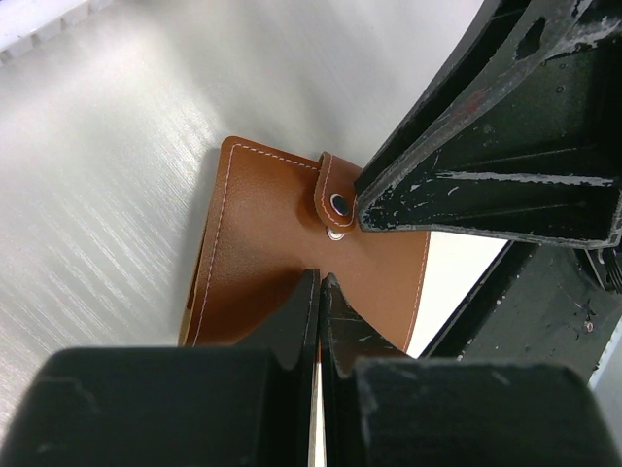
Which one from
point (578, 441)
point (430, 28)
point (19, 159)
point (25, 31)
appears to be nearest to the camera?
point (578, 441)

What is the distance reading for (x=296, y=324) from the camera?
0.092m

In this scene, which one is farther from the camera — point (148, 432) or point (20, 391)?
point (20, 391)

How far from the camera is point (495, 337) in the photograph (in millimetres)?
228

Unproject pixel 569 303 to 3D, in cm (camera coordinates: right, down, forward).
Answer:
(17.6, 4.8, 26.1)

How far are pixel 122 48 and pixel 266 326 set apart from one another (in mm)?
108

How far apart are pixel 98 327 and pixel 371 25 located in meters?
0.173

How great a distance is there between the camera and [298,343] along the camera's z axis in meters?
0.079

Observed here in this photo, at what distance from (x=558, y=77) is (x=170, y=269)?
0.134 m

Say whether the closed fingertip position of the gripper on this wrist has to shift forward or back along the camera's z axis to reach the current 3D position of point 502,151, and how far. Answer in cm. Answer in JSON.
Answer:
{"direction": "back", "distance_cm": 3.5}

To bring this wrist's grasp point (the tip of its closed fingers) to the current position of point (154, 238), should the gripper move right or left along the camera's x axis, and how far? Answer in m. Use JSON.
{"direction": "left", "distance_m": 0.059}

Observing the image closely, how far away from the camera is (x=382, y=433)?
2.9cm

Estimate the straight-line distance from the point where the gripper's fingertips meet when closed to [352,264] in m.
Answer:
0.019

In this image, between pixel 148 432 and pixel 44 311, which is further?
pixel 44 311

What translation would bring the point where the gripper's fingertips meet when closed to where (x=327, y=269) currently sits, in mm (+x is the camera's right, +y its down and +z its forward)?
(4, -5, 5)

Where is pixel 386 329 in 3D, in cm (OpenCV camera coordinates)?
(3.2, 4.3, 17.1)

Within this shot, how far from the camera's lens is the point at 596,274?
0.884 ft

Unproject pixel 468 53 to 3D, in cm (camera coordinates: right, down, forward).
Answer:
(4.7, -5.5, 11.5)

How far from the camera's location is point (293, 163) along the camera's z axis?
0.482 ft

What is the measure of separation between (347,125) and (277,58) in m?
0.042

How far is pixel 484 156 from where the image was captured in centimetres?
11.7

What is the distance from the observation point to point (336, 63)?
17.1cm

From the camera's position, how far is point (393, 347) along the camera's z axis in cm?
8.0

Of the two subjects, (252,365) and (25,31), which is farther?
(25,31)

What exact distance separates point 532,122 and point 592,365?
25.5 cm

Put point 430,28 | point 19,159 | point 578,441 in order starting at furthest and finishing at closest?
point 430,28, point 19,159, point 578,441

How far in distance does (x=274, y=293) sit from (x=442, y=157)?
3.02 inches
